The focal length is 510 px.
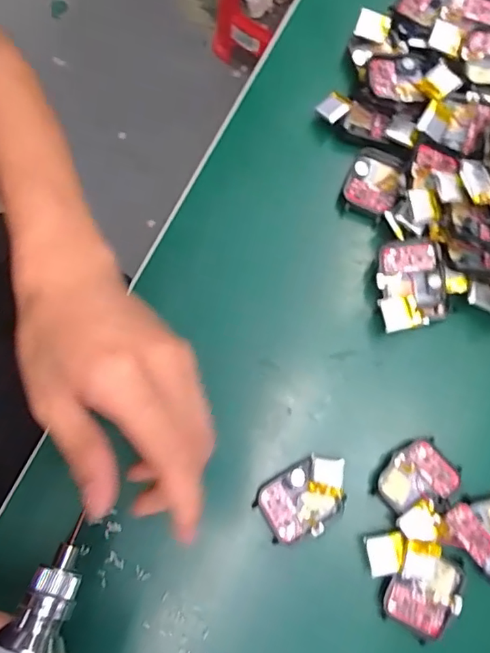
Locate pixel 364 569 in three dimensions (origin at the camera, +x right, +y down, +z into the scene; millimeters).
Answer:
(69, 140, 297)

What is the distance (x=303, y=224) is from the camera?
345 millimetres

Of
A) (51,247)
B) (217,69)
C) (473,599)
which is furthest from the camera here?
(217,69)

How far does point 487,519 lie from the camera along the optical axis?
0.297m

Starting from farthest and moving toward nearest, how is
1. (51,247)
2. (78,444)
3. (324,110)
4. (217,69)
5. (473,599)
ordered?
(217,69) > (324,110) > (473,599) > (51,247) > (78,444)

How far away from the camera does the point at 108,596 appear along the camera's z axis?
0.953 feet

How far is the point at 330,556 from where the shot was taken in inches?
11.86

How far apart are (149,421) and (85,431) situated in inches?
1.33

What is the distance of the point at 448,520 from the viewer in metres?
0.286

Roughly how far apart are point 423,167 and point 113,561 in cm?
29.5

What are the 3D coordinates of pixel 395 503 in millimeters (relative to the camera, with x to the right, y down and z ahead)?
(87, 103, 299)

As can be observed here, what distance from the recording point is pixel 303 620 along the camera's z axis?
0.296m

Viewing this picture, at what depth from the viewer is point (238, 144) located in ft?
1.172

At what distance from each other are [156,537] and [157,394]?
4.91 inches

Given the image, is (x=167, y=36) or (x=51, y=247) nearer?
(x=51, y=247)

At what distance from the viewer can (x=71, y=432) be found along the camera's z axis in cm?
22.8

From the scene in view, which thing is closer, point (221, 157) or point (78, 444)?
point (78, 444)

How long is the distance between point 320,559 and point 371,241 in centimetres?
20.1

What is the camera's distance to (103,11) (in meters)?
1.265

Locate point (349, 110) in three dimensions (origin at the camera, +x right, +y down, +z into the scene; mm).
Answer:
(71, -147, 349)

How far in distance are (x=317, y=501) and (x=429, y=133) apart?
23.1 centimetres

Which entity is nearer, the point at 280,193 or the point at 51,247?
the point at 51,247

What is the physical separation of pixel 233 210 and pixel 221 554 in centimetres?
21.6
